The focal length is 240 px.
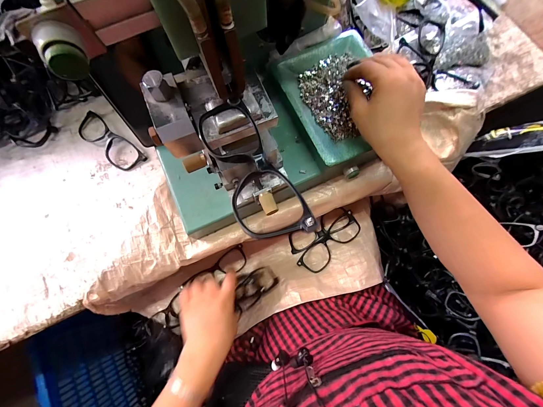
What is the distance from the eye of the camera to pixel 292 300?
1.420 feet

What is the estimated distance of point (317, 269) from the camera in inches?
18.63

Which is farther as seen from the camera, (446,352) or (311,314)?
(311,314)

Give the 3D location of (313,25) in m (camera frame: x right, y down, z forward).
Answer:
(0.063, -0.266, 0.359)

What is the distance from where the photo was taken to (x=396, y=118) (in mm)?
269

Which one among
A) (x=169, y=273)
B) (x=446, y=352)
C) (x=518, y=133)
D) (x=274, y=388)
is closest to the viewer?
(x=446, y=352)

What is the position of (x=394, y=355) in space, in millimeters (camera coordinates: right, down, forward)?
(118, 146, 230)

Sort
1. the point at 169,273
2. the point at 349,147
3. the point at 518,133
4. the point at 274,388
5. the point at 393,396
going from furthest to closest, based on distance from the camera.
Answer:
1. the point at 518,133
2. the point at 169,273
3. the point at 349,147
4. the point at 274,388
5. the point at 393,396

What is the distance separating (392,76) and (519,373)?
13.05 inches

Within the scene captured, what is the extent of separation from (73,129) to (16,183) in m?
0.134

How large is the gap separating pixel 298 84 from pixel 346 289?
0.359m

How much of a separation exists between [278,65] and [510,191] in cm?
60.0

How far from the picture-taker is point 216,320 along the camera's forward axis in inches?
13.72

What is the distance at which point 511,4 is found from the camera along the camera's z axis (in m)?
0.775

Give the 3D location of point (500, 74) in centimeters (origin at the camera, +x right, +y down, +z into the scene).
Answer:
(46.6, -26.3, 48.9)

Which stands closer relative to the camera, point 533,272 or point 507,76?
point 533,272

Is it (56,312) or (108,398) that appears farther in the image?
(108,398)

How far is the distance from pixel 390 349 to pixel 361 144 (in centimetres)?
24.7

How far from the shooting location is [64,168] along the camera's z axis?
42.4cm

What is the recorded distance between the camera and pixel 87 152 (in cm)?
42.6

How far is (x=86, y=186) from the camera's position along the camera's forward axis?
411 mm

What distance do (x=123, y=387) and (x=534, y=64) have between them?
1.562m

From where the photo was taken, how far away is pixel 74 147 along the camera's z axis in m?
0.433
